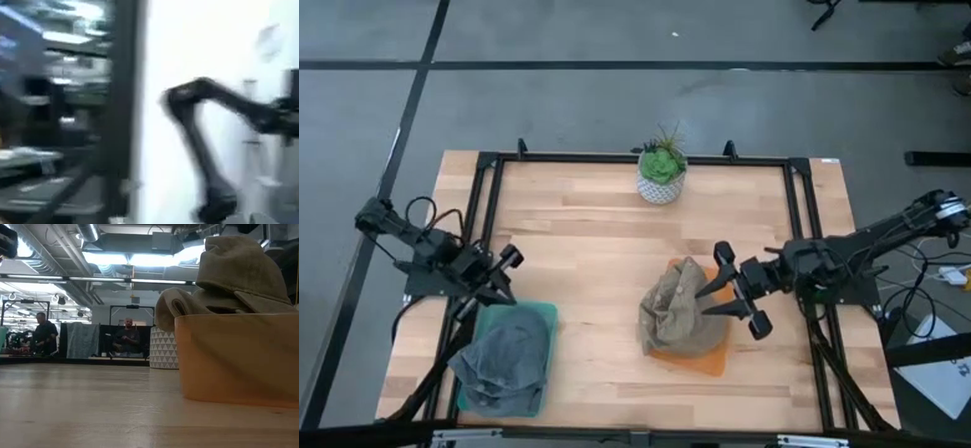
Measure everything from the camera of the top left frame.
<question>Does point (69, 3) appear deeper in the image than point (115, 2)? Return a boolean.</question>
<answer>true</answer>
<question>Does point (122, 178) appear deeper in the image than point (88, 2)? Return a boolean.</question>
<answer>false</answer>
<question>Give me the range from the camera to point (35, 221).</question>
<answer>Point (35, 221) sits about 80.4 centimetres away.</answer>
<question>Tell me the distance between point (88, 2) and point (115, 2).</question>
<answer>I get 237.3 centimetres.</answer>
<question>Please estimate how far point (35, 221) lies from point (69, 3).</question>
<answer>That's roughly 244.0 centimetres.</answer>
